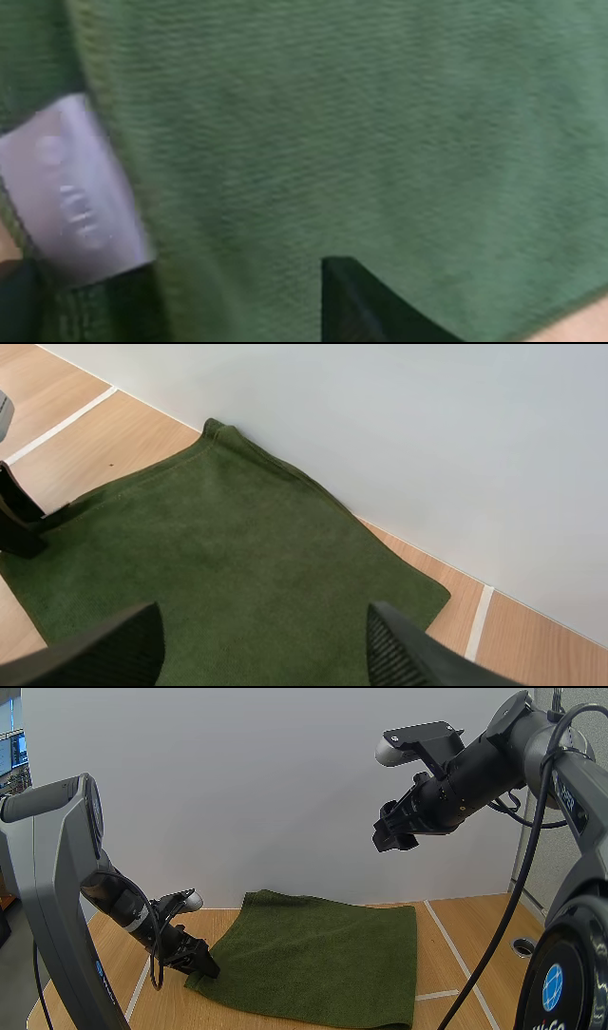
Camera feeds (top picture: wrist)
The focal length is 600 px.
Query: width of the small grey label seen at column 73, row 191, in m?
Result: ~0.02 m
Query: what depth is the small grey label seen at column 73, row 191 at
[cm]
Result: ~12 cm
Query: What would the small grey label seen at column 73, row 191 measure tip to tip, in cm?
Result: ~4 cm
